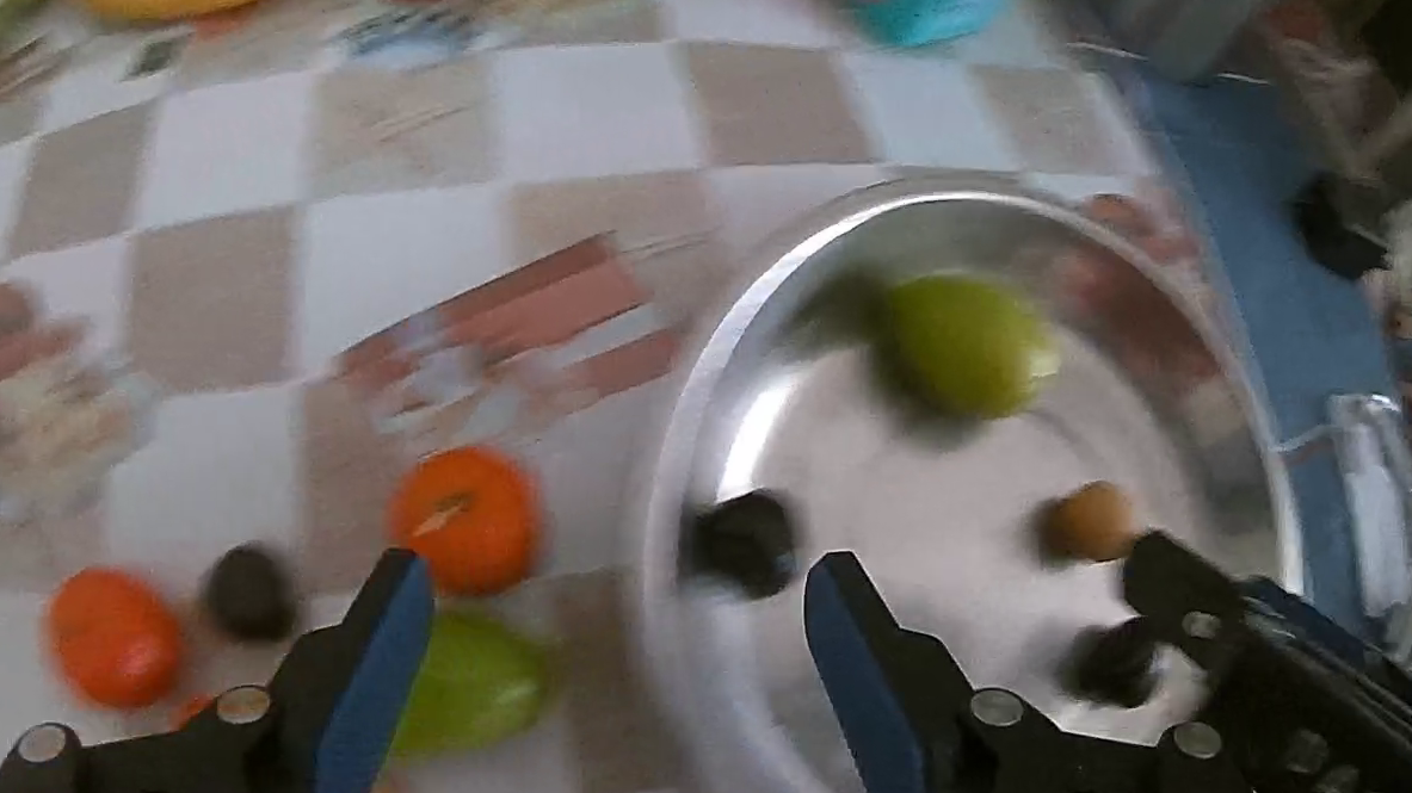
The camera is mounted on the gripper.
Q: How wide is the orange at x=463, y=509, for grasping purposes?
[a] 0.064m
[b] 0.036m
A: b
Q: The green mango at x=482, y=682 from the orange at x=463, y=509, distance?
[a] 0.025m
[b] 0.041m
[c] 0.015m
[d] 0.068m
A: b
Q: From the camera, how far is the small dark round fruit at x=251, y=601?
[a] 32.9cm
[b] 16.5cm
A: b
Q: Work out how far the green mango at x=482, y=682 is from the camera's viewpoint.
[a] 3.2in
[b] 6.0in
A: b
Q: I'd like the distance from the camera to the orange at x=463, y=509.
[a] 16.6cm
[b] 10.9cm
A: a
